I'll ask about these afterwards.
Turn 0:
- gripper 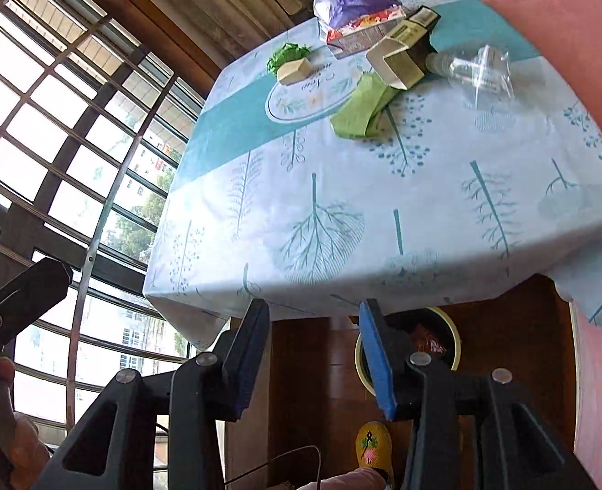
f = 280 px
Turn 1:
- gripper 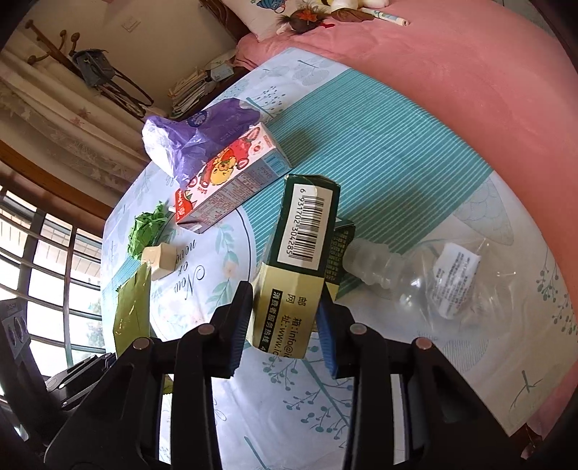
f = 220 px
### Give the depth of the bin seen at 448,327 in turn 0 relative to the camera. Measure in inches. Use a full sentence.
In camera coordinates, the bin seen at 448,327 in turn 0 has a depth of 21.7 inches.

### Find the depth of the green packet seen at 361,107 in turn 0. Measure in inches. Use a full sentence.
By my estimate, the green packet seen at 361,107 in turn 0 is 11.1 inches from the camera.

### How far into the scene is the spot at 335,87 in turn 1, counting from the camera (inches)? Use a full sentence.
Measured from the camera, the spot at 335,87 in turn 1 is 9.7 inches away.

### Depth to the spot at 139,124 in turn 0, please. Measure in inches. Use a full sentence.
The estimated depth of the spot at 139,124 in turn 0 from the camera is 28.8 inches.

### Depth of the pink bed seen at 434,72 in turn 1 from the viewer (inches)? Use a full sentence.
The camera's distance to the pink bed seen at 434,72 in turn 1 comes out to 13.0 inches.

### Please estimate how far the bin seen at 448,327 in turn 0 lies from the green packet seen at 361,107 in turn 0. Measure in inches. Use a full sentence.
Going straight from the bin seen at 448,327 in turn 0 to the green packet seen at 361,107 in turn 0 covers 20.1 inches.

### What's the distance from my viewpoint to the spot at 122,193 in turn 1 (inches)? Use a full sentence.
Relative to the camera, the spot at 122,193 in turn 1 sits at a depth of 31.3 inches.

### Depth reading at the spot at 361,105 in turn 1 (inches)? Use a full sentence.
The spot at 361,105 in turn 1 appears at a camera distance of 8.6 inches.

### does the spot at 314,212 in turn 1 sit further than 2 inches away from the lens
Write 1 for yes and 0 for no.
1

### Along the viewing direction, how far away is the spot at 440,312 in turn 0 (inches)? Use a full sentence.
From the lens, the spot at 440,312 in turn 0 is about 21.8 inches away.

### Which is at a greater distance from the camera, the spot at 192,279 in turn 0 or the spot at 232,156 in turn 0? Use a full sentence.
Of the spot at 192,279 in turn 0 and the spot at 232,156 in turn 0, the one sitting further away is the spot at 232,156 in turn 0.

